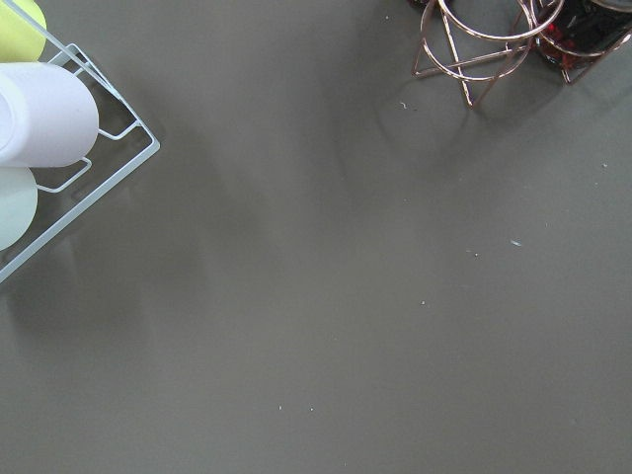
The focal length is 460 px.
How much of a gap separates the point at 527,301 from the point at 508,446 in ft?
0.394

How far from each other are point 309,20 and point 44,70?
0.765 feet

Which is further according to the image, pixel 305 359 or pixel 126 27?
pixel 126 27

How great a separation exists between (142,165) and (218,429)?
9.65 inches

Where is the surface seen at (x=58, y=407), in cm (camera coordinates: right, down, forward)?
(-22.6, 14.7, 40.2)

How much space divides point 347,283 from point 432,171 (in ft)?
0.410

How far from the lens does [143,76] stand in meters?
0.435

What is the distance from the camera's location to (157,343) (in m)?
0.404

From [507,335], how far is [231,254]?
0.809ft

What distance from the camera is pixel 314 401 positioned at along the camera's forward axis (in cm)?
39.0

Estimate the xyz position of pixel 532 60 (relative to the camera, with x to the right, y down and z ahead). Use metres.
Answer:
(0.195, -0.162, 0.414)

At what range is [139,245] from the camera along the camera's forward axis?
416 millimetres

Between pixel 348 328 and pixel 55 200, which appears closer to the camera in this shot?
pixel 348 328

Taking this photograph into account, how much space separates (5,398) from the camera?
0.406 metres

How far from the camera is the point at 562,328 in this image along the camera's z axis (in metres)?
0.384

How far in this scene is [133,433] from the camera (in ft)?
1.298

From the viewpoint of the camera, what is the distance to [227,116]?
16.74 inches

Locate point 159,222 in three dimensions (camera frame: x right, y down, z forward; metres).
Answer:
(-0.143, -0.016, 0.417)

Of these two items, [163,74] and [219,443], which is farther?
[163,74]

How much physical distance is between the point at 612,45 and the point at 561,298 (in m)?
0.202

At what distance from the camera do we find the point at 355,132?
0.416 metres
